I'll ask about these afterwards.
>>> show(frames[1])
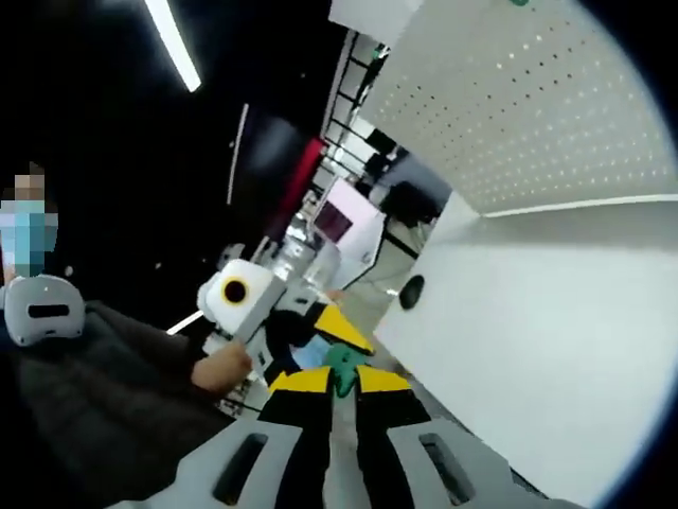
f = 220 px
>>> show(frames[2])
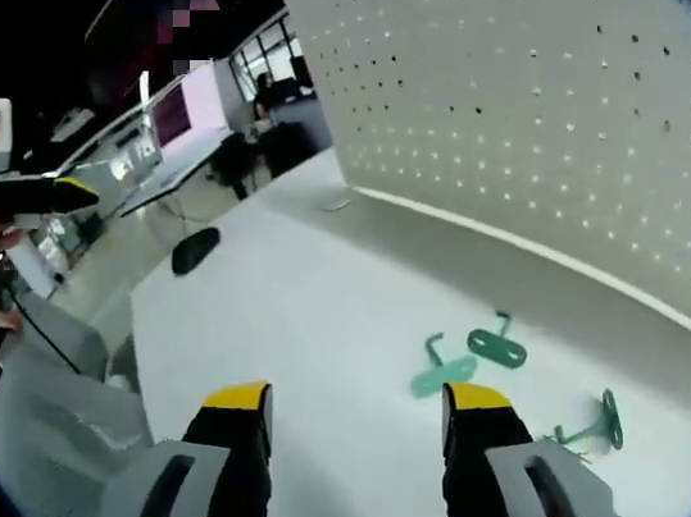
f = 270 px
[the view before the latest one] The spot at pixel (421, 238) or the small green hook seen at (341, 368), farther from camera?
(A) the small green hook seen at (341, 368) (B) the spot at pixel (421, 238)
B
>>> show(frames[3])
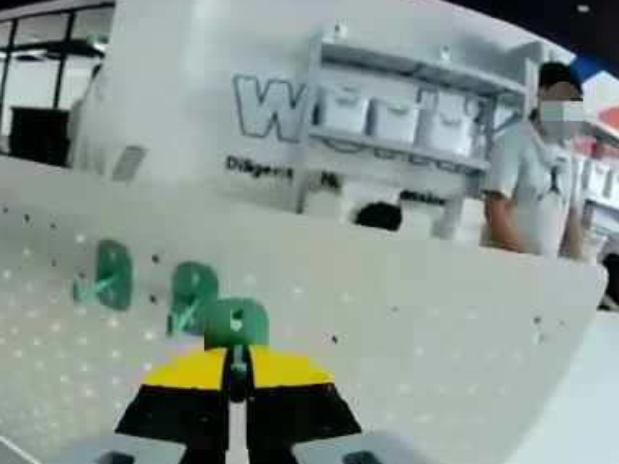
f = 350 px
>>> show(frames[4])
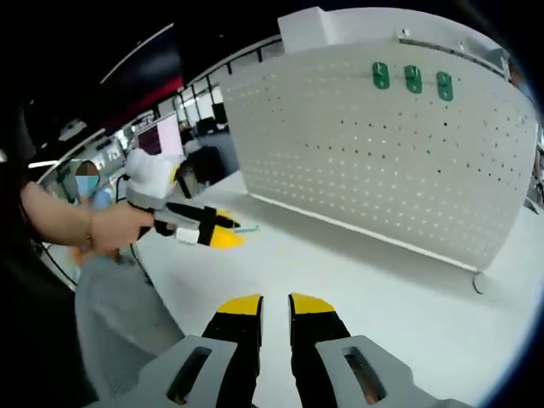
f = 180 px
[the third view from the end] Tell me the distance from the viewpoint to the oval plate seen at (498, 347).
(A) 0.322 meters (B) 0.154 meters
B
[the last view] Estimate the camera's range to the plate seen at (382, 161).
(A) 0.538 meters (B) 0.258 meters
B
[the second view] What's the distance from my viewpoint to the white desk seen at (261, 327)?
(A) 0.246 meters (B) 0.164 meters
A
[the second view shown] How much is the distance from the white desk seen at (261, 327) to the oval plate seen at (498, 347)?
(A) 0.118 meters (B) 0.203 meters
B
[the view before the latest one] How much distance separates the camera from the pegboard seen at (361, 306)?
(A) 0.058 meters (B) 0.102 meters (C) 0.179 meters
C
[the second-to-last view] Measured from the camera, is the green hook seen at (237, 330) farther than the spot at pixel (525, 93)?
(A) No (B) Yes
A
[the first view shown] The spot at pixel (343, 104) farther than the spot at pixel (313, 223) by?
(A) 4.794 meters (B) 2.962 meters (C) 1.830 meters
B
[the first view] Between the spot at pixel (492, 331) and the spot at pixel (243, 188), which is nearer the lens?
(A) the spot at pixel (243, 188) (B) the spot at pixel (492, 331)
B
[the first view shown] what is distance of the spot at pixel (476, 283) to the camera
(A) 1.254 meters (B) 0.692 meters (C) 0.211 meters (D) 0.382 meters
D
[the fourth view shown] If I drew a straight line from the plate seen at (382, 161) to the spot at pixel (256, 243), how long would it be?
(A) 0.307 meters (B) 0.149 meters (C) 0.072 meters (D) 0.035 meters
A
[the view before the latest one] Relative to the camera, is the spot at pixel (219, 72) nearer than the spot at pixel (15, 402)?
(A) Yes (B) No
B
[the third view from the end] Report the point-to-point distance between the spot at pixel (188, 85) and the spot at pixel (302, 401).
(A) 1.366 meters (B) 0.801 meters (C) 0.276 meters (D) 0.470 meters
B
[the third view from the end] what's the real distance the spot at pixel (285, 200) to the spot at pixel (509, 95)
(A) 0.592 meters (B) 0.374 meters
B
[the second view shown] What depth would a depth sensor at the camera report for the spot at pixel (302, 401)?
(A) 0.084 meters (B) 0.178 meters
B
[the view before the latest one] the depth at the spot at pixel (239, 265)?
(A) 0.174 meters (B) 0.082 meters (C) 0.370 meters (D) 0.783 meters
A
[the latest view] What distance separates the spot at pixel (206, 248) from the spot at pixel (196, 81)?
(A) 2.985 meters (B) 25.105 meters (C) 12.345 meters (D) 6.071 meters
D
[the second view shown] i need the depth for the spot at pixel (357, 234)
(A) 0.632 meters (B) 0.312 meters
B
